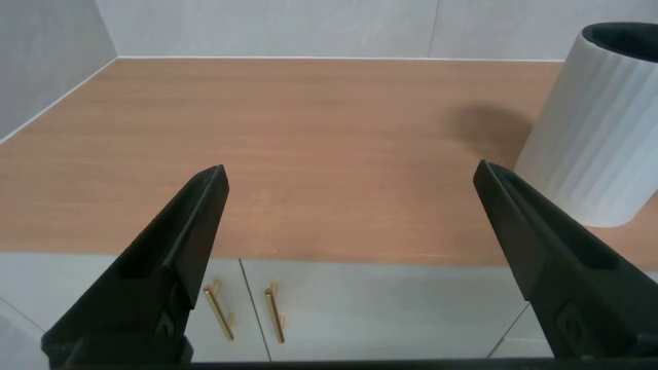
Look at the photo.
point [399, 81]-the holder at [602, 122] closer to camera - The holder at [602, 122].
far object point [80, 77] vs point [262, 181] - Point [80, 77].
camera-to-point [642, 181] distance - 35.3cm.
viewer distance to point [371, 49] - 81.4cm.
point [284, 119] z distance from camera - 61.1cm.
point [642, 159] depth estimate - 33.4cm.
